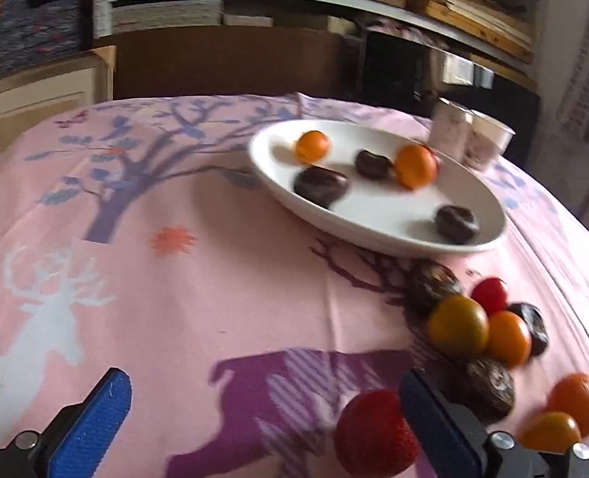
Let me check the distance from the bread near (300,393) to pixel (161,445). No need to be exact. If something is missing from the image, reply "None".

None

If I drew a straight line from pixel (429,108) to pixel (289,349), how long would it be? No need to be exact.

Around 1.26 m

